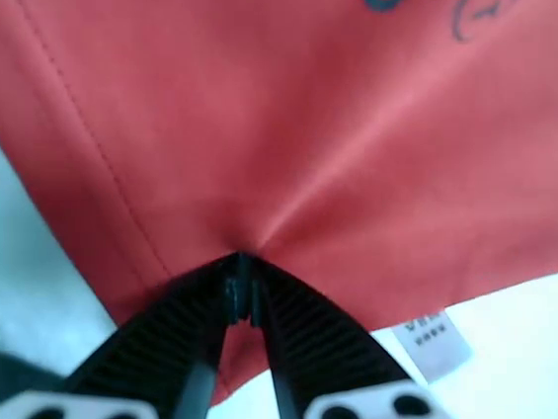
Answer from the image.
Q1. Tell me the distance from the viewpoint to the spot at pixel (474, 265).
(1) 14.6cm
(2) 9.3cm
A1. (1)

Q2. what depth is the spot at pixel (241, 112) at
(1) 18.0cm
(2) 29.6cm
(3) 11.0cm
(4) 6.7cm
A2. (3)

Q3. Let me know the depth of the spot at pixel (486, 98).
(1) 7.0cm
(2) 21.1cm
(3) 12.2cm
A3. (3)

